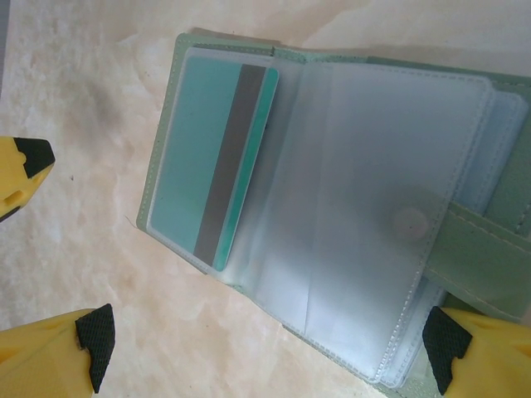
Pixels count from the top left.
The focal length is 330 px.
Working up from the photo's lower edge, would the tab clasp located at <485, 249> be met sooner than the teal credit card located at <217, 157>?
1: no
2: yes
2
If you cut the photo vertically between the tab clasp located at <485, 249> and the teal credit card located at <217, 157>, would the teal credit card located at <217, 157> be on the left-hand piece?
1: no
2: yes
2
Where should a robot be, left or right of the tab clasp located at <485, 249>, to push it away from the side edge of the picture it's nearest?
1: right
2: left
1
